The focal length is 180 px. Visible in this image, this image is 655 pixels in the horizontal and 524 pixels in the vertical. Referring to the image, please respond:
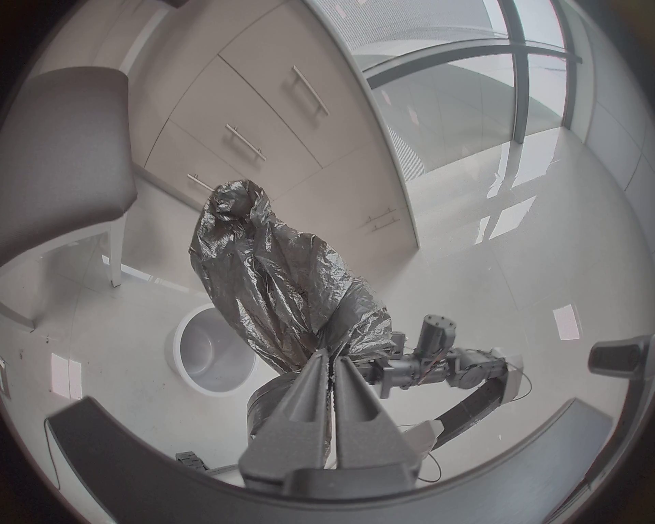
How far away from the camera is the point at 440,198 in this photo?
1081 mm

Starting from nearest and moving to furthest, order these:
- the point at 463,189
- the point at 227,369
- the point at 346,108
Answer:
the point at 346,108
the point at 227,369
the point at 463,189

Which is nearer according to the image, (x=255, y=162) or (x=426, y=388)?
(x=255, y=162)

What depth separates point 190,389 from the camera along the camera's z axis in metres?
0.400

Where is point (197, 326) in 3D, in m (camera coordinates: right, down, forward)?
(-0.439, 0.220, 0.491)

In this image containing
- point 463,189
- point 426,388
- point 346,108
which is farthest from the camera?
point 463,189

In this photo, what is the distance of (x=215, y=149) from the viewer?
0.420 metres

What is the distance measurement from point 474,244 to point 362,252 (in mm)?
698

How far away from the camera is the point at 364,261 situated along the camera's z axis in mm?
1164

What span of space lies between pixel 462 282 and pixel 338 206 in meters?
0.810

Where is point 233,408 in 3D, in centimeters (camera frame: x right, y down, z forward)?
(-34.9, 54.5, 48.9)

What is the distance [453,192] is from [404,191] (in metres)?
0.728

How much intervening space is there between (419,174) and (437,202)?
292 mm

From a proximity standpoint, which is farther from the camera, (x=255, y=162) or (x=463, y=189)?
(x=463, y=189)

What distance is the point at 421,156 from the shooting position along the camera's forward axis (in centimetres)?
105.5

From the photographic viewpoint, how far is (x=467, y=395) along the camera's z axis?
632 millimetres

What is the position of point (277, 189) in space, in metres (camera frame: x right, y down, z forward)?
(-0.180, -0.261, 0.595)

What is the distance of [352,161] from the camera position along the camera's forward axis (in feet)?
1.751

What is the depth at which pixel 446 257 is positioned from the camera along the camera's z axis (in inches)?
37.25

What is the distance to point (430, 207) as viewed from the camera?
110.5 centimetres

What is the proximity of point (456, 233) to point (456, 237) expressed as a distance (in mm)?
33

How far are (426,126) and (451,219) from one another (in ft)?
2.037
